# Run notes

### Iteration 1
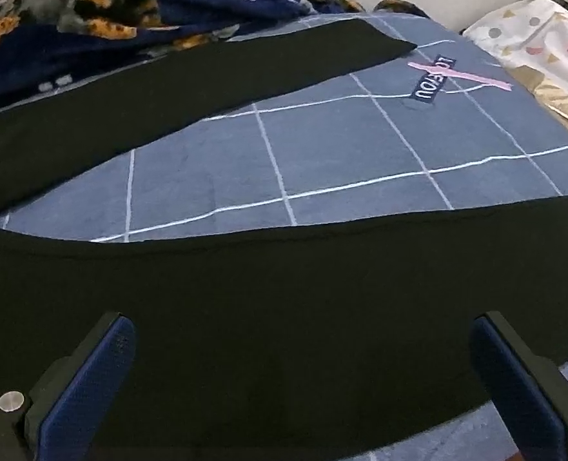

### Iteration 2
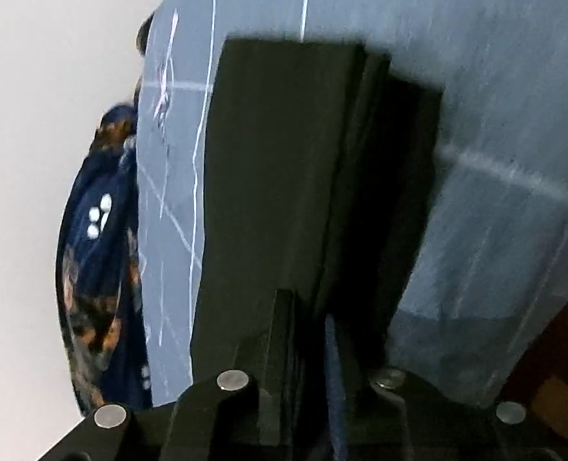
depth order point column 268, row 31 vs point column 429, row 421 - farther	point column 268, row 31
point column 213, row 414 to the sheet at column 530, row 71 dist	113 mm
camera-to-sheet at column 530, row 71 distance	86 mm
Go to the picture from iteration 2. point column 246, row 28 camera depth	202 mm
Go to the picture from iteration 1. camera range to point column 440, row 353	217 mm
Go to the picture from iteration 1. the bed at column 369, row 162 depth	333 mm
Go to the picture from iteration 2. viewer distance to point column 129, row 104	673 mm
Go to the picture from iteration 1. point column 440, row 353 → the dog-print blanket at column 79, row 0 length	538 mm
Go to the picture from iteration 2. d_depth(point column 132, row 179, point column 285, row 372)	529 mm
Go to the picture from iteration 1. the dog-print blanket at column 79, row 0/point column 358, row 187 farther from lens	the dog-print blanket at column 79, row 0
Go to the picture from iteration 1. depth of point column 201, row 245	275 mm
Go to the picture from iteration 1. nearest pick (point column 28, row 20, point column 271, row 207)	point column 271, row 207
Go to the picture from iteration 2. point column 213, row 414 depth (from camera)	73 mm
